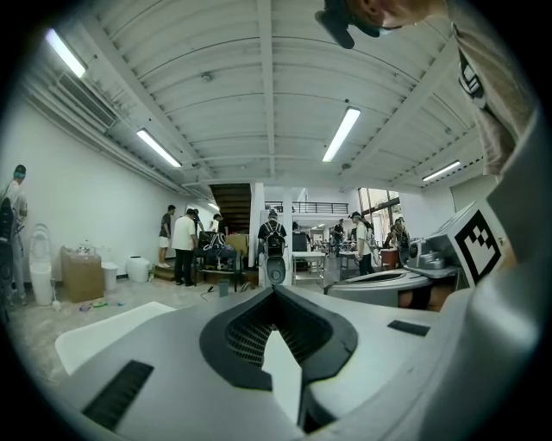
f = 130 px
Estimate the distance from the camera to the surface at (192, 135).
Maybe 1.91 meters.

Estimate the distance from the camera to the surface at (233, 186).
Maybe 3.89 meters.

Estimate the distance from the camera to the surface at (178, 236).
Maybe 2.34 meters.

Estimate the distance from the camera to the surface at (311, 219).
Maybe 4.78 meters.

